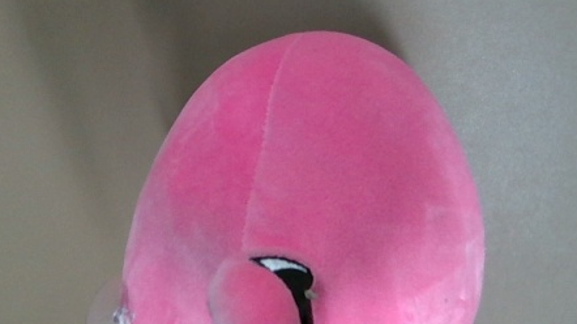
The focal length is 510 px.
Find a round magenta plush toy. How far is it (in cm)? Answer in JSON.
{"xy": [313, 156], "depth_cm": 17.2}
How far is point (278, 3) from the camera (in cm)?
30.9
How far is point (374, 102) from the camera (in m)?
0.193
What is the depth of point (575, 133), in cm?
29.4
